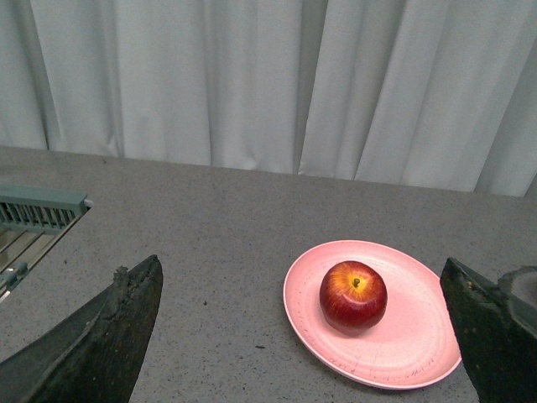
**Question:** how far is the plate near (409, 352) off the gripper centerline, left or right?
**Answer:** 15.6 cm to the right

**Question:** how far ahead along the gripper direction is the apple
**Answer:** 20.0 cm

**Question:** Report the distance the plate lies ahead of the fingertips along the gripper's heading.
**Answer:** 17.4 cm

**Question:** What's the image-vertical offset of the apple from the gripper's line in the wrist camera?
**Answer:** 20.7 cm down

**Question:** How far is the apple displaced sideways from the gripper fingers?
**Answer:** 8.7 cm to the right

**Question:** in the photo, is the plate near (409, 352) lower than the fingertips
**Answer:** yes

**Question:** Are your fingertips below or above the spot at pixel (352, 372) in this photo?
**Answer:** above

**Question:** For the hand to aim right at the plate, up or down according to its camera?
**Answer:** down

